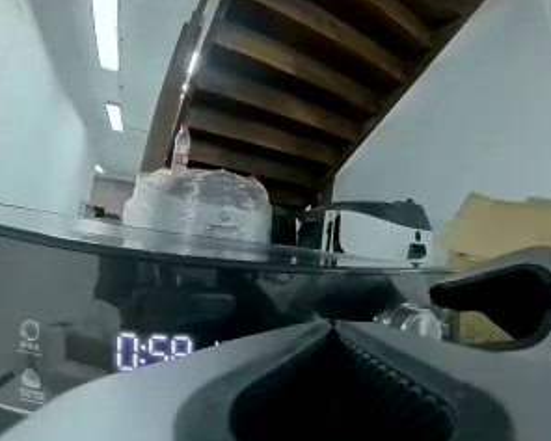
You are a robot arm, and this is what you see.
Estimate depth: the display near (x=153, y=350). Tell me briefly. Maybe 0.14 m.
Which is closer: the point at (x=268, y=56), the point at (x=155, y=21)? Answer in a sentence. That's the point at (x=268, y=56).
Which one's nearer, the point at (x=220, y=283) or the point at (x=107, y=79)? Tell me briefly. Closer: the point at (x=220, y=283)
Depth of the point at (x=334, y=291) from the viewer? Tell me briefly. 0.18 m, roughly.
